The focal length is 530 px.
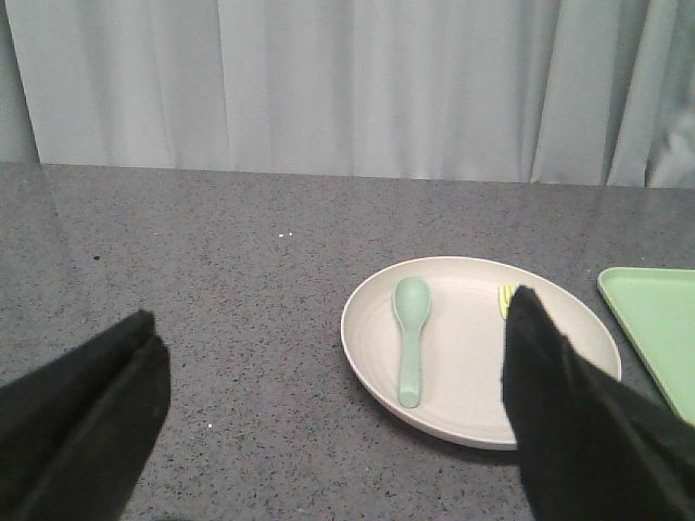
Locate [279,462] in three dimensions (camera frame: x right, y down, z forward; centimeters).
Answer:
(-4.7, 15.6, 36.8)

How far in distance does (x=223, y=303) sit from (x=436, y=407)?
0.746 feet

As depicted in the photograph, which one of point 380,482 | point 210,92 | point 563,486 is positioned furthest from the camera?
point 210,92

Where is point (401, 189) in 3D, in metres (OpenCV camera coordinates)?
(0.074, -0.066, 0.749)

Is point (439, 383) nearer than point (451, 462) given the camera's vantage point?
No

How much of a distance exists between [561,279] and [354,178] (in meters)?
0.331

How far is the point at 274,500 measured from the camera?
0.344 meters

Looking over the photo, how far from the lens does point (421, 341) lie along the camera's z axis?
47.3cm

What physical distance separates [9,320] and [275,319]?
9.55 inches

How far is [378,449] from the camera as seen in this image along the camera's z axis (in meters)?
0.378

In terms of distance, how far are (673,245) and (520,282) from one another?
0.241 meters

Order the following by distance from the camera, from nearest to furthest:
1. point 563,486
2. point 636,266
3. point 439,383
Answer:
1. point 563,486
2. point 439,383
3. point 636,266

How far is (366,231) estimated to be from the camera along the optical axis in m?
0.644

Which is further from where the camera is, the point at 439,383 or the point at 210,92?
the point at 210,92

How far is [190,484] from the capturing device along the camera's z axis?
13.91 inches

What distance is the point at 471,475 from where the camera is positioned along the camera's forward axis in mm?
362

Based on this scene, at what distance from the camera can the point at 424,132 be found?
0.744 metres

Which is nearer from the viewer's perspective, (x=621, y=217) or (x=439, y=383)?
(x=439, y=383)

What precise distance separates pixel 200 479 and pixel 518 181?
59.4cm

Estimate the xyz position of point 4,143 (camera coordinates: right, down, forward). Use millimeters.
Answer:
(-503, -136, 786)

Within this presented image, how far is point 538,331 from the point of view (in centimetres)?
9.4

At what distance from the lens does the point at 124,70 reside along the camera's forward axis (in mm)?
716

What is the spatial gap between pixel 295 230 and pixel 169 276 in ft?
0.517
